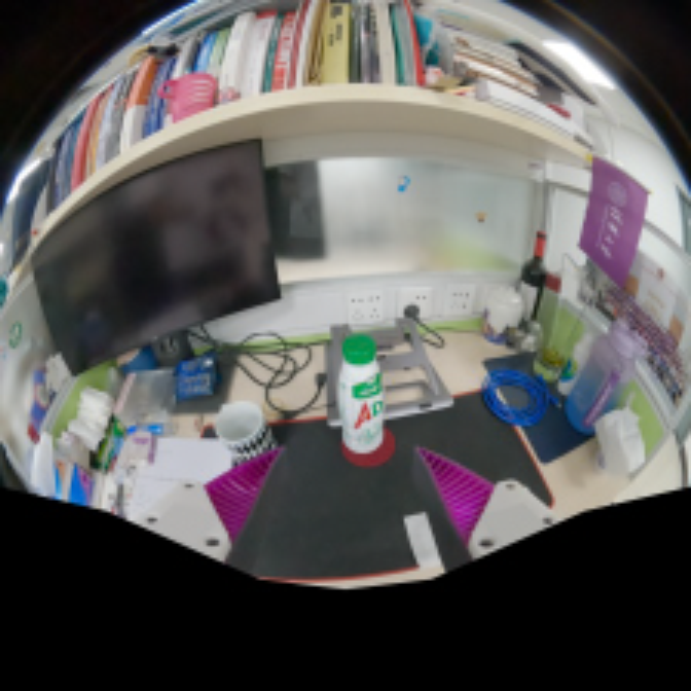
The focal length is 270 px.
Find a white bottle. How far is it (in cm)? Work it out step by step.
Location: (362, 396)
Endpoints: (340, 393), (380, 393)
Size in the image = 380 - 340 = 40 px
True size: about 5.0 cm
Distance = focal length * true size / size in the image = 270 * 5.0 / 40 = 33.8 cm
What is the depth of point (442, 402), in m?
0.458
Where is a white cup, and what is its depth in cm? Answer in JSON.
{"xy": [242, 427], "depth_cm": 39.1}
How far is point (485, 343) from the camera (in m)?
0.605
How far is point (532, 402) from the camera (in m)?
0.438
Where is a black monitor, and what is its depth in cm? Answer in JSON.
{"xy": [183, 242], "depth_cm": 36.9}
